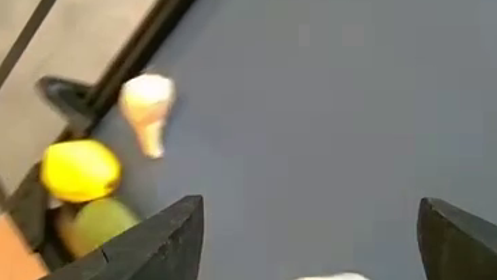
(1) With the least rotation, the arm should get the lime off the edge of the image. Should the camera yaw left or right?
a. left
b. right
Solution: b
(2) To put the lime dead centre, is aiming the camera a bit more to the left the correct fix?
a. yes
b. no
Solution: a
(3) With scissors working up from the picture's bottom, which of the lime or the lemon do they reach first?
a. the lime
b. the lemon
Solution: a
